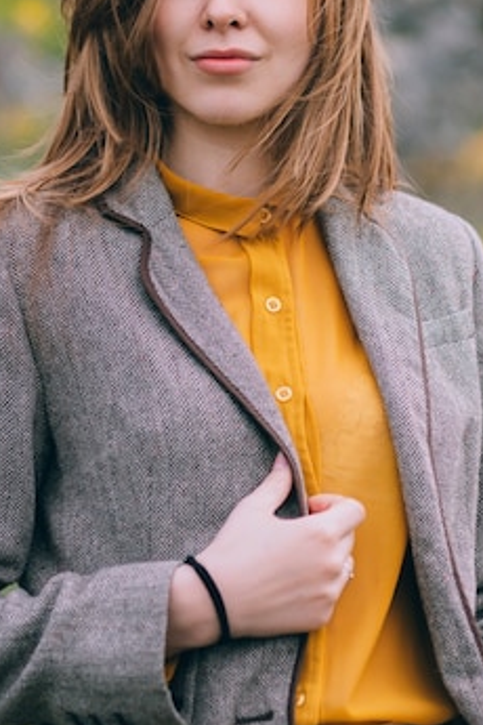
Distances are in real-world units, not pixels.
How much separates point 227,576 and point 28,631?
24 centimetres

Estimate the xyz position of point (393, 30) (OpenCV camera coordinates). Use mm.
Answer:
(1725, -3745, 15512)

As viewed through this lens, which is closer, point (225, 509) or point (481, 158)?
point (225, 509)

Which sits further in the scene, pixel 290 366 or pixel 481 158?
pixel 481 158

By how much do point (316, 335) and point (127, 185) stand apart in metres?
0.33

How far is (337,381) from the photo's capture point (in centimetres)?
179

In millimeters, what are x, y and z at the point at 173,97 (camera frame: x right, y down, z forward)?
(-93, -360, 1869)

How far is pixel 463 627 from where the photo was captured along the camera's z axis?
5.82ft

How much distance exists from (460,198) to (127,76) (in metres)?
9.45

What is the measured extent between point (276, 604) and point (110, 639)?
0.64ft

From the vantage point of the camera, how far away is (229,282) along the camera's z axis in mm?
1835

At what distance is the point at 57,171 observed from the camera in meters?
1.88

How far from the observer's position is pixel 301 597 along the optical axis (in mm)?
1648

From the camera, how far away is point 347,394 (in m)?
1.78

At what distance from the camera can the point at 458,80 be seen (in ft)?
49.8

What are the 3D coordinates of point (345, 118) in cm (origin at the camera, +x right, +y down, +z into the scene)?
(15, -34, 194)

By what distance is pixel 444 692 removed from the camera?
1.83 m

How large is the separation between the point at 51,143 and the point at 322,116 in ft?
1.27

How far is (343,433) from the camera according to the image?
1.77 m

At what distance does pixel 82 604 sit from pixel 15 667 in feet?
0.39
